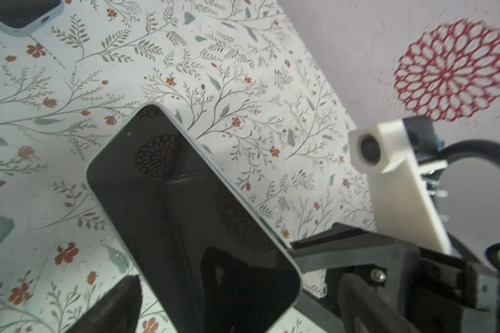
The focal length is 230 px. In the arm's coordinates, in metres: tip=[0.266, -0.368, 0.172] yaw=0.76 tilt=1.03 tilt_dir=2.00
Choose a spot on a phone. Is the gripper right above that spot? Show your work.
Phone: pixel (217, 267)
Spot straight below the gripper: (192, 288)
Offset right in the image ≈ 0.010 m
Offset up in the image ≈ 0.010 m
Image right, in the arm's axes = (cos(yaw), sin(yaw)) = (cos(0.76), sin(0.76)) = (0.725, 0.689)
Image up, in the arm's axes = (-sin(yaw), cos(yaw)) = (-0.689, 0.725)
Move = offset right · image right + offset up · image up = 0.010 · (0.725, 0.689) + 0.010 · (-0.689, 0.725) = (0.000, 0.014) m
Goal = tip + move = (0.266, -0.368) + (0.000, 0.014) = (0.266, -0.354) m
Length of the move = √(0.000² + 0.014²) = 0.014 m
Lined up (within 0.02 m)? 0.014 < 0.02, so yes
